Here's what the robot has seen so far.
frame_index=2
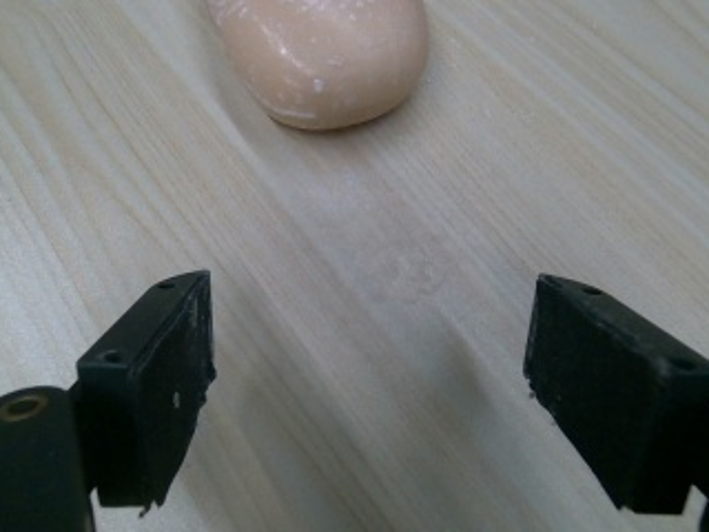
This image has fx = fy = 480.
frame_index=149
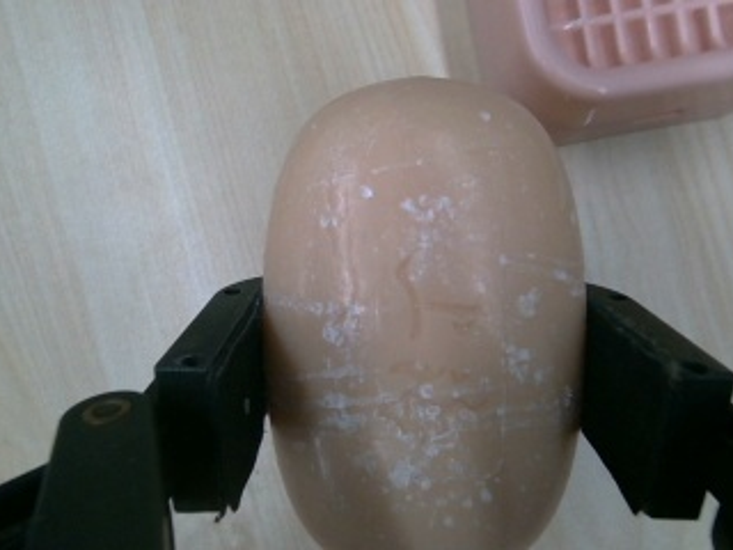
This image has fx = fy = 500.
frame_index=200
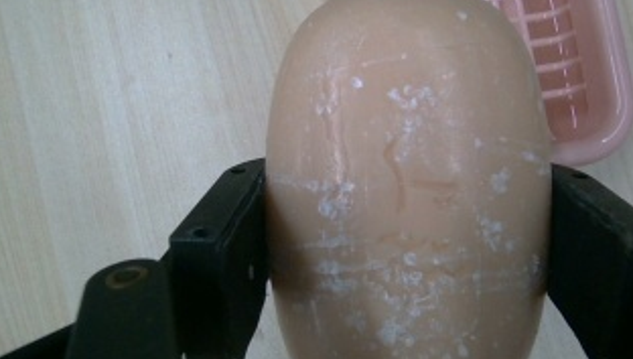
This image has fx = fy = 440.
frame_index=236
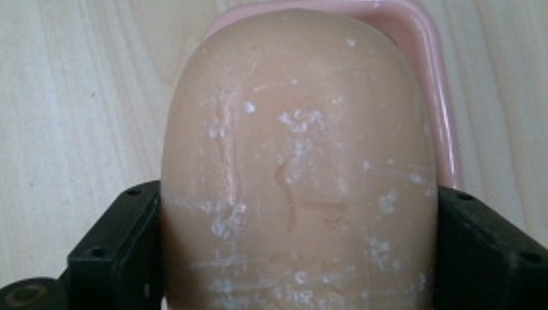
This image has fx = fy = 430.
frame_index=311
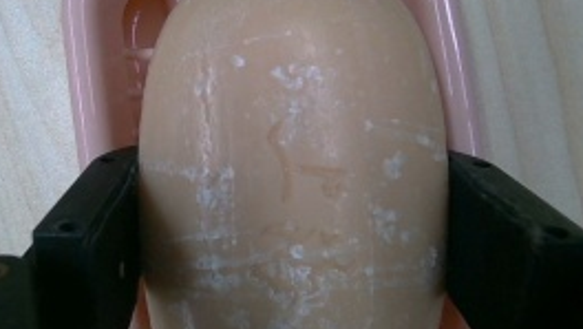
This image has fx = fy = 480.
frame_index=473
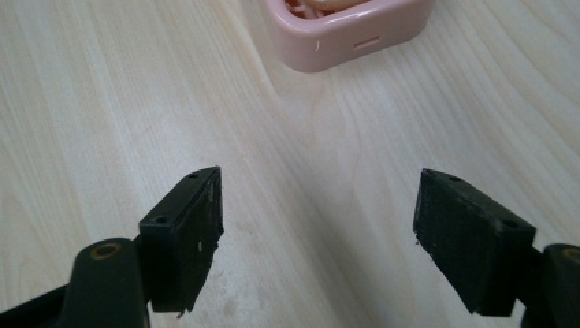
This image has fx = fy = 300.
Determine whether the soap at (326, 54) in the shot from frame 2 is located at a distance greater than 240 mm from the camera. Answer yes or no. no
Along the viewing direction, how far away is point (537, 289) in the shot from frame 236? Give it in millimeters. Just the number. 66
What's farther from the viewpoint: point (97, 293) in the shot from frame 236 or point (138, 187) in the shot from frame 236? point (138, 187) in the shot from frame 236
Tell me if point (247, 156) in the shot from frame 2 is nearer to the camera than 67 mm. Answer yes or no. no
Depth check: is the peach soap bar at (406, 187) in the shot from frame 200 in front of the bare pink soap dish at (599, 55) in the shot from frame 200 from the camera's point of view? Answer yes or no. yes
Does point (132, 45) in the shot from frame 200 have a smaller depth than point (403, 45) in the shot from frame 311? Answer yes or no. no
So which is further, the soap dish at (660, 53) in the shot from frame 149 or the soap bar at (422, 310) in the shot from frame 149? soap dish
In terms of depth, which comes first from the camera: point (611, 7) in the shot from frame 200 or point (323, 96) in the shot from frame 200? point (323, 96) in the shot from frame 200
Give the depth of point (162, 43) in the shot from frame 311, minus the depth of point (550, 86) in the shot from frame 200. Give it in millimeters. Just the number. -74
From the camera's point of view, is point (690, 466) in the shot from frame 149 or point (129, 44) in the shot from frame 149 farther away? point (129, 44) in the shot from frame 149
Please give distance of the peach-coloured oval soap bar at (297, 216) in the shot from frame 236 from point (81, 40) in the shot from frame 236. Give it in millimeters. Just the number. 152
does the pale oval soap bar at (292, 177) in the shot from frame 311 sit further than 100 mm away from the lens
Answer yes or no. no
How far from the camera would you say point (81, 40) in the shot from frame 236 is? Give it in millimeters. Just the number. 181
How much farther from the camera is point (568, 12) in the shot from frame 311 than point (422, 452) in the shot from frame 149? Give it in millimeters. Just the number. 69
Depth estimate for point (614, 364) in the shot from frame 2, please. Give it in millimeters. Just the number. 74
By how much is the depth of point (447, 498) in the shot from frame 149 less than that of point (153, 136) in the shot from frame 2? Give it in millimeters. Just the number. 63
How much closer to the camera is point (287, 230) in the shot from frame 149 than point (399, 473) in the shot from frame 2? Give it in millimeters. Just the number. 38
